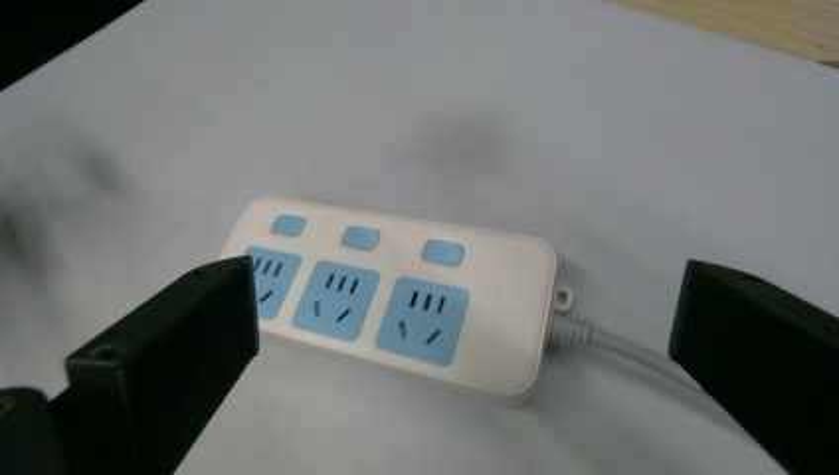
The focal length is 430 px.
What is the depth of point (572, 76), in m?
0.262
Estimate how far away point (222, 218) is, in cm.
27.3
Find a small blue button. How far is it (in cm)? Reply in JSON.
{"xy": [444, 252], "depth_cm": 19.1}
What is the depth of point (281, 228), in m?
0.220
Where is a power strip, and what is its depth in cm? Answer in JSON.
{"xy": [418, 295], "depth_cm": 18.3}
